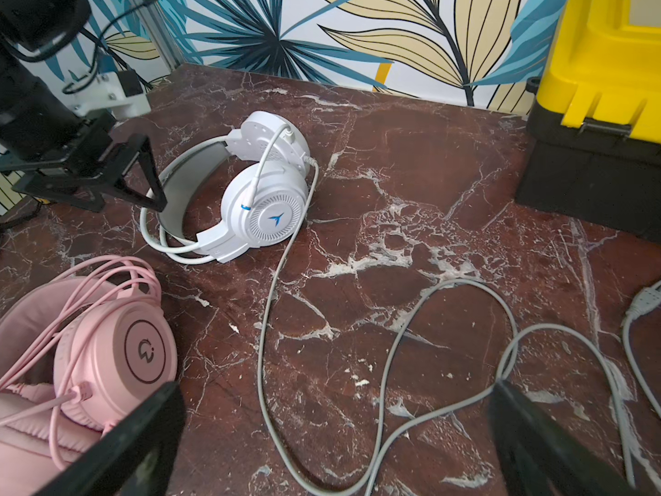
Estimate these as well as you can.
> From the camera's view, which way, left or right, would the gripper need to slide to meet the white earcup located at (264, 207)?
left
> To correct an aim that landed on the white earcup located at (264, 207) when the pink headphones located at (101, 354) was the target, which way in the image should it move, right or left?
left
